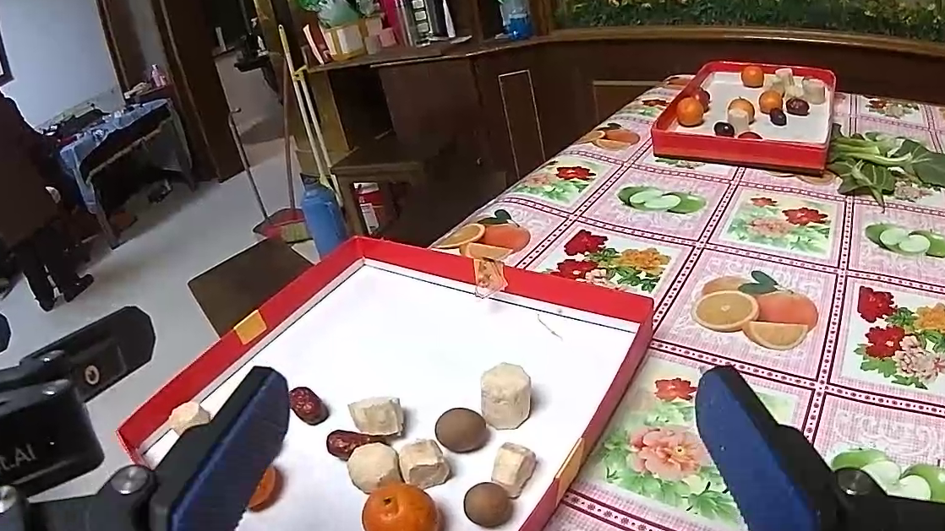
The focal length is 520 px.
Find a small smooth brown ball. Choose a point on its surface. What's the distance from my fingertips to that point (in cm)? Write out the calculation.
Where the fingertips would meet: pixel (494, 373), depth: about 12.9 cm
Small smooth brown ball: pixel (461, 429), depth: about 24.5 cm
Ahead = object depth - fingertip depth = 24.5 - 12.9 = 11.6 cm
Right of the fingertips: about -1.5 cm
Down from the fingertips: about 6.2 cm
Straight-line distance = sqrt(ahead^2 + right^2 + down^2) = sqrt(11.6^2 + (-1.5)^2 + 6.2^2) = 13.2 cm
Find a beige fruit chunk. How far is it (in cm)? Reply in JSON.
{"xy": [507, 387], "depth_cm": 25.6}
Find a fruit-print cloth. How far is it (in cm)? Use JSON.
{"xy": [878, 349], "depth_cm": 25.3}
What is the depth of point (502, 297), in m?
0.36
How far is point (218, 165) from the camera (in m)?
3.35
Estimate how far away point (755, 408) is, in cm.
8.9
